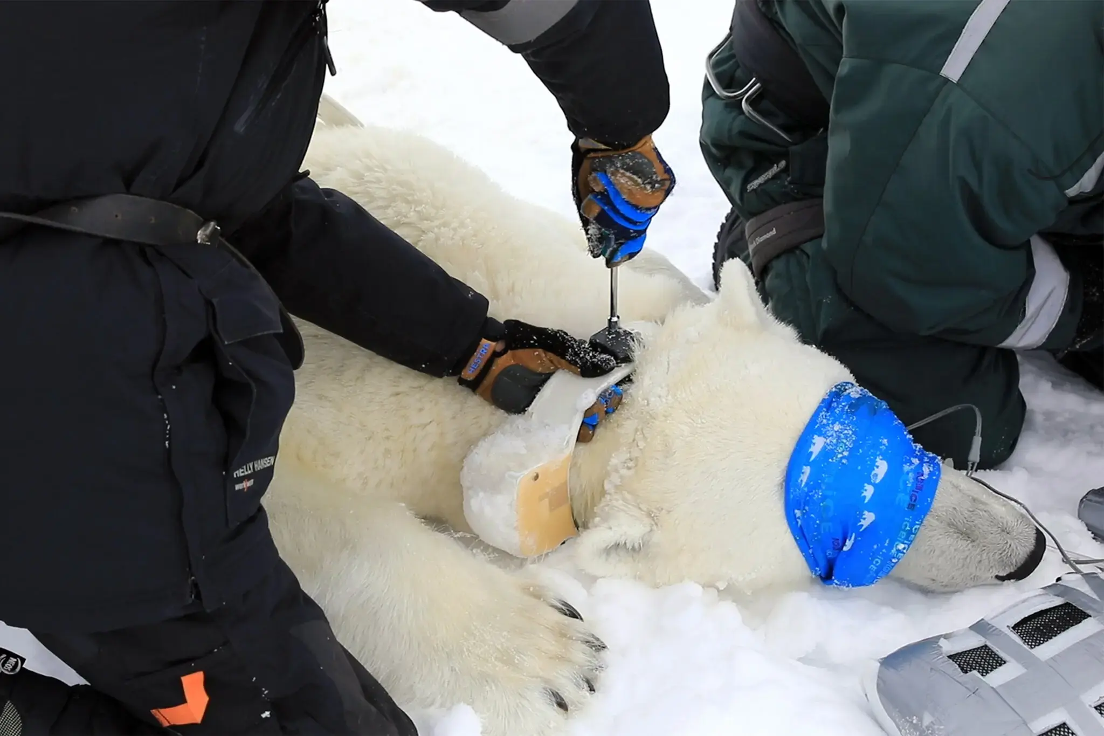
Q1. What's the range from the camera to the blue and brown glove seen at 532,365?
(a) 60.7 centimeters (b) 95.9 centimeters (c) 38.4 centimeters
A1. (b)

Q2. What is the true 3D distance from the blue and brown glove seen at 532,365 to the surface at 80,578?
(a) 13.4 centimeters (b) 24.0 centimeters (c) 42.9 centimeters (d) 76.8 centimeters
A2. (c)

Q3. Depth estimate for the surface at 646,515, please.
(a) 40.4 centimeters (b) 60.5 centimeters (c) 90.6 centimeters
A3. (c)

Q4. the surface at 326,254 vs the surface at 80,578, which is further away
(a) the surface at 326,254 (b) the surface at 80,578
A4. (a)

Q5. Guess how far the surface at 528,439 is from the lens.
(a) 90.3 centimeters (b) 203.2 centimeters (c) 304.7 centimeters (d) 135.5 centimeters
A5. (a)

